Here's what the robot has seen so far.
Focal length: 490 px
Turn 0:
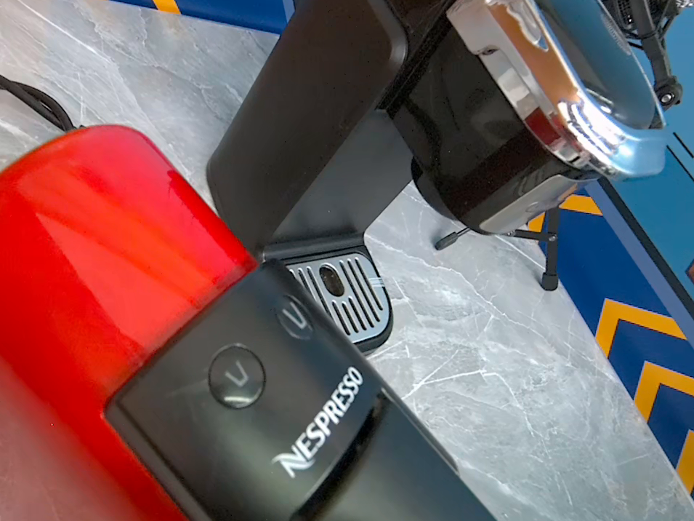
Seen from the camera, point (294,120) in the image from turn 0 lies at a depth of 13.1 inches.
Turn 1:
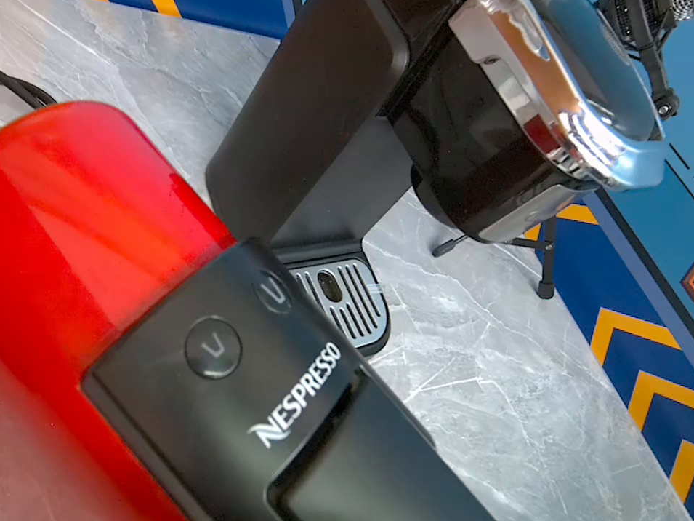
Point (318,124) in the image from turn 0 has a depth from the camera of 12.5 inches.
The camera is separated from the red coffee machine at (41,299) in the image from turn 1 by 3.7 inches.
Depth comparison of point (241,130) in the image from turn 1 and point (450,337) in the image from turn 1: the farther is point (450,337) in the image from turn 1.
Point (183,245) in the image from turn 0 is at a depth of 4.3 inches.
